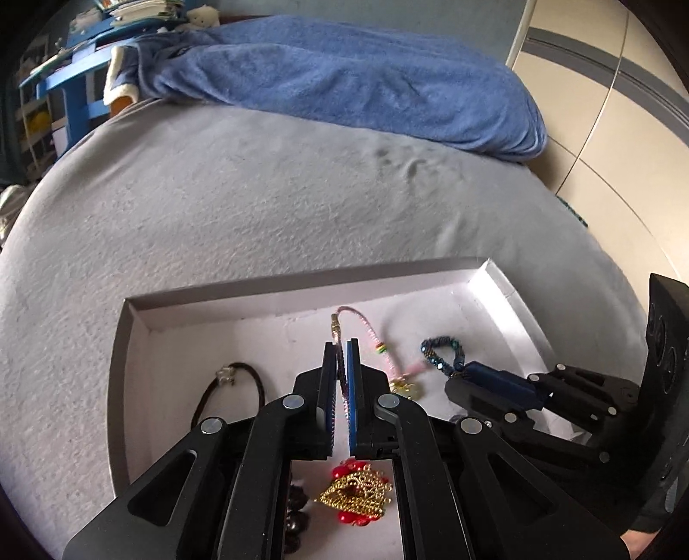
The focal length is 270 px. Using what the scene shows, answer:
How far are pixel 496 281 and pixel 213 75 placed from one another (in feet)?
2.427

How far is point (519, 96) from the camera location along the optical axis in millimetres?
567

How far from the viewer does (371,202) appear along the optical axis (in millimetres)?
306

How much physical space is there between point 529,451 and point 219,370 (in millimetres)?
173

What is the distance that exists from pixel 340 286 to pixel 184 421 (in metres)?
0.135

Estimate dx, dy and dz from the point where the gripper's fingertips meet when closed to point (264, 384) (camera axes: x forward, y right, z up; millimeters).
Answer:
(17, -48, -26)

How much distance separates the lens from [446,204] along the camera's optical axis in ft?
1.170

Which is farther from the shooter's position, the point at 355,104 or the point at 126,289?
the point at 355,104

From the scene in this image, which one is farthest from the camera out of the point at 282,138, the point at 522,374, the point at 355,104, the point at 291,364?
the point at 355,104

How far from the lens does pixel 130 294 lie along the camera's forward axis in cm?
15.9

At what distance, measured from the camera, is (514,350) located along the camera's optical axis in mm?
197

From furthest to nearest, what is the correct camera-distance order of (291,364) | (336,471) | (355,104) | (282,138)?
(355,104), (282,138), (291,364), (336,471)

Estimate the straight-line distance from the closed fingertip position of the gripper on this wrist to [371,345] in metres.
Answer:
0.054

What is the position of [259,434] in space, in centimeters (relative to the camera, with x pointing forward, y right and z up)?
(6.2, -2.4, -4.1)

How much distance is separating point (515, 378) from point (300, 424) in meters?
0.131

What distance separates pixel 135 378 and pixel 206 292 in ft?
0.239

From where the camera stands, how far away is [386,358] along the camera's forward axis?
0.176m

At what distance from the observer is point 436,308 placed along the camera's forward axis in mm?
213

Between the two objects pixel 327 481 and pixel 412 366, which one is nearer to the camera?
pixel 327 481

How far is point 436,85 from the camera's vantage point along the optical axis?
0.600 meters

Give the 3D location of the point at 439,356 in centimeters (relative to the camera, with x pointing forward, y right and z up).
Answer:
(18.1, 6.9, -5.3)

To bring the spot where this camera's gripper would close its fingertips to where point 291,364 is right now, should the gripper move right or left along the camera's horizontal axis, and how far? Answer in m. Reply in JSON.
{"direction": "left", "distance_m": 0.033}

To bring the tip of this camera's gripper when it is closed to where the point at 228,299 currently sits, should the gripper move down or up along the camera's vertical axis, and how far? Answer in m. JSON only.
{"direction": "up", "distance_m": 0.026}

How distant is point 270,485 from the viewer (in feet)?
0.149

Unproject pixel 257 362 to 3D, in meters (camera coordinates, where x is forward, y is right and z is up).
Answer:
(0.155, -0.055, -0.049)

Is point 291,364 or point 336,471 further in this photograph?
point 291,364

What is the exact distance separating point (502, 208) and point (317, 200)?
0.357 m
